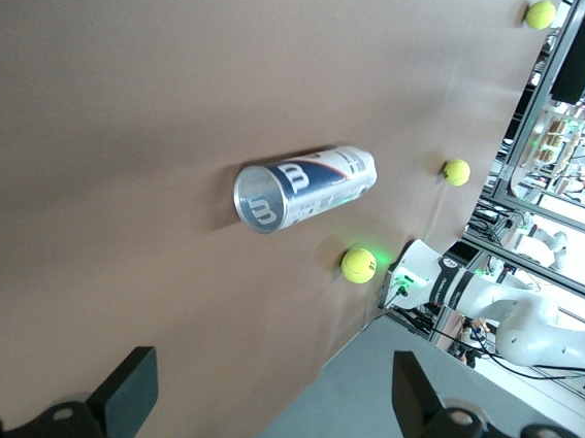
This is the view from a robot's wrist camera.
Distance of pixel (401,214) from the lens?

37.2 in.

What distance is pixel (59,324) from the camera at?

13.7 in.

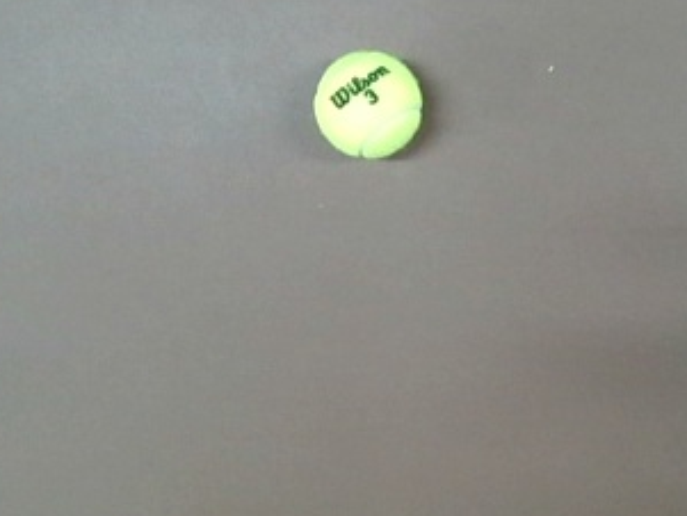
Distance of pixel (491,469) from the lens?

24.8 in.

What distance is pixel (443,229) from the camera at?

24.1 in.

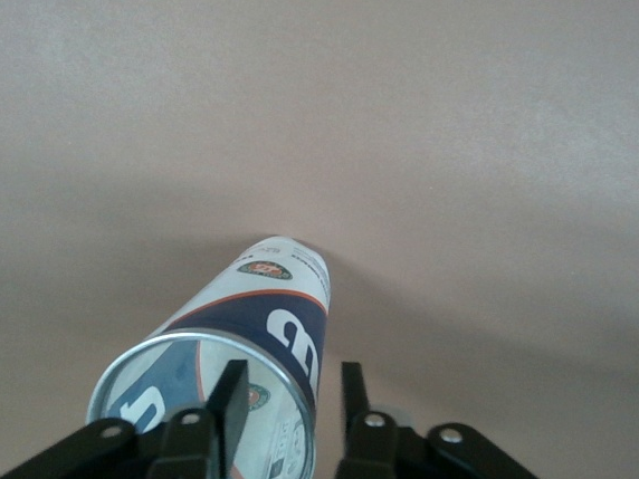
Distance of pixel (387,361) from the lens?

13.7 in.

What distance is pixel (547,26) from the camera at?

11.8 in.

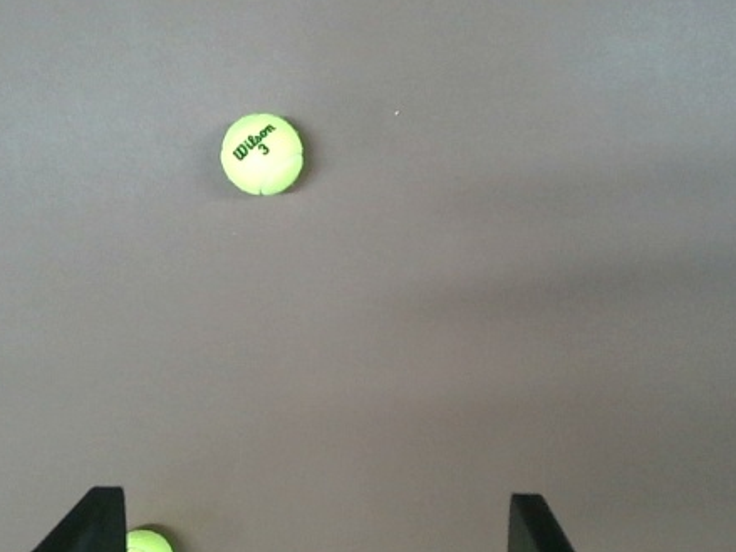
Distance of pixel (639,388) from the lens?

25.2 in.

What distance is pixel (32,64) from the camera at?

22.3 in.

